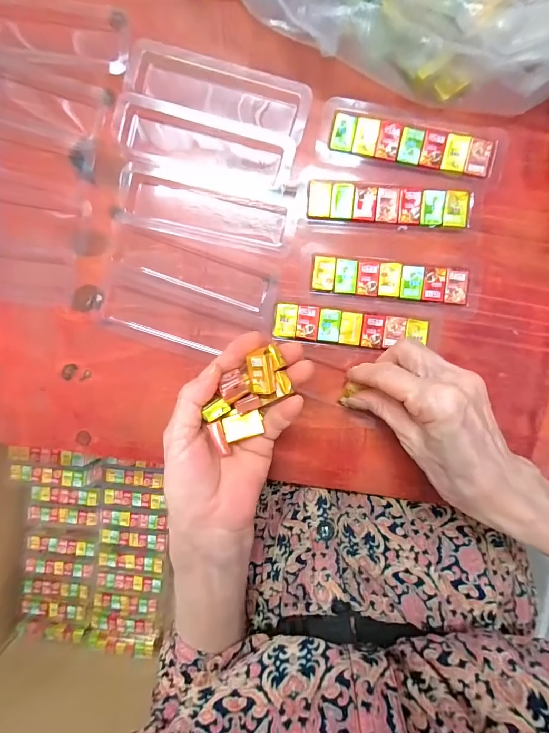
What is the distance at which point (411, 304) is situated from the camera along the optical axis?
283 millimetres

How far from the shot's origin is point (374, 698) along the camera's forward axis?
0.195 m

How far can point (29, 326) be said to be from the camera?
30.0 cm

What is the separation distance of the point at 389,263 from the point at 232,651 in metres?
0.308

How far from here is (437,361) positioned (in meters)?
0.229

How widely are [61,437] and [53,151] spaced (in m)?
0.231

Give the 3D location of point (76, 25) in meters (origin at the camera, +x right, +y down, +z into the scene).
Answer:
(-0.153, -0.263, 0.277)

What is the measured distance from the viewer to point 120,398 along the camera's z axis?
300 mm

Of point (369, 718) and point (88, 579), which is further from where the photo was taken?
point (88, 579)

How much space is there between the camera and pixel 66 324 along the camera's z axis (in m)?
0.296

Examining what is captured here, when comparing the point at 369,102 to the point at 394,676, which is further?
the point at 369,102

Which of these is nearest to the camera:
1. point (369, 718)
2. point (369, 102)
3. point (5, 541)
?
point (369, 718)

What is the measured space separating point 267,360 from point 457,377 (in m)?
0.116

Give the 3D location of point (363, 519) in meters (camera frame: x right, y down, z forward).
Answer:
(0.077, 0.132, 0.309)

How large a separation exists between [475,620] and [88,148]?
1.539 feet

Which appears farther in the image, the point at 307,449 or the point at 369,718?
the point at 307,449

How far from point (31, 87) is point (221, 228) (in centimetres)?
18.5

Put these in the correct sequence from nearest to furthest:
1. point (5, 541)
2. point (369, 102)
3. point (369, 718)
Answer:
point (369, 718)
point (369, 102)
point (5, 541)

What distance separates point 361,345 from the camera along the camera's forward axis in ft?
0.922

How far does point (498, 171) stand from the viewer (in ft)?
0.891

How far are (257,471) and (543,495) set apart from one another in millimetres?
183

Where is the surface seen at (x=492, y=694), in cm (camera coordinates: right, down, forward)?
(11.6, 17.4, 19.1)

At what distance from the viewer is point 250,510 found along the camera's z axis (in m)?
0.233
